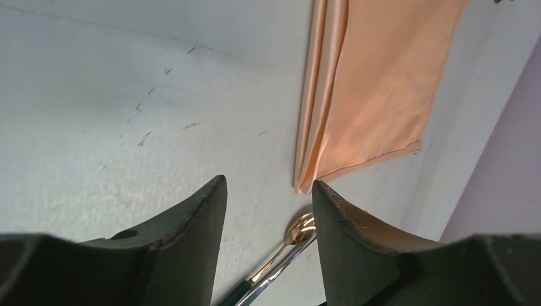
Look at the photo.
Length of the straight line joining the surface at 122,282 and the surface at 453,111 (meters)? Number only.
0.520

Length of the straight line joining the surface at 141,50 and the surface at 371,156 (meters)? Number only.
0.273

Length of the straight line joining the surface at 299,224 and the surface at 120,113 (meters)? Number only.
0.205

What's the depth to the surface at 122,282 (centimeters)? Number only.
5.2

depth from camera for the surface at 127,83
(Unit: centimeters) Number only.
15.1

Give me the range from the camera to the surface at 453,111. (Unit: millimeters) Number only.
445

